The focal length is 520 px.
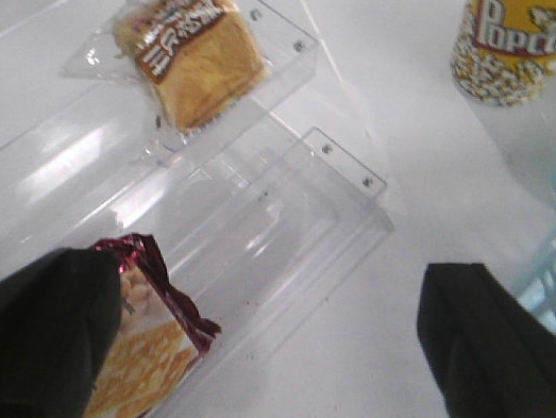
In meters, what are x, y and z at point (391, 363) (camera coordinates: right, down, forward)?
(0.080, 0.108, 0.379)

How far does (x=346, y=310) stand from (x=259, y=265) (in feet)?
0.242

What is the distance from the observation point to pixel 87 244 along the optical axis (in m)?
0.418

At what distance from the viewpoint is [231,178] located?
448 mm

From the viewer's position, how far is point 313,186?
44.3 cm

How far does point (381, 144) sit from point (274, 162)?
97 millimetres

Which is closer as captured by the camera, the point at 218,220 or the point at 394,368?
the point at 394,368

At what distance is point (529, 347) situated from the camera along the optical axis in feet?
0.269

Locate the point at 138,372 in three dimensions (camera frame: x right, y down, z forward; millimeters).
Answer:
(-82, 96, 318)

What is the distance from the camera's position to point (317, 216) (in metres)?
0.431

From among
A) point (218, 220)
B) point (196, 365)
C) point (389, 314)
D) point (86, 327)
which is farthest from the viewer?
point (218, 220)

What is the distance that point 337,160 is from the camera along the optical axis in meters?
0.455

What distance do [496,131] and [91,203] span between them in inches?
14.10

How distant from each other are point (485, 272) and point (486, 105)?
420mm

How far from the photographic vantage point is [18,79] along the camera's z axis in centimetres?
50.0

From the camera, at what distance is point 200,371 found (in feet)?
1.230

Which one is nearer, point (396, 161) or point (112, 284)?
point (112, 284)

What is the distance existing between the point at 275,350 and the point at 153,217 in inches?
5.74

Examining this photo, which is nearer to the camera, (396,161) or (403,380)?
(403,380)

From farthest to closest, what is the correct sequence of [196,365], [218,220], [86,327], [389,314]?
[218,220] > [389,314] > [196,365] > [86,327]

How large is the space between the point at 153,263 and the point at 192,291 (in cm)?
11.4

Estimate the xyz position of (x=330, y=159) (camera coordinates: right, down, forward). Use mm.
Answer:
(46, -44, 455)

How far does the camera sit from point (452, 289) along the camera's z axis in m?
0.097
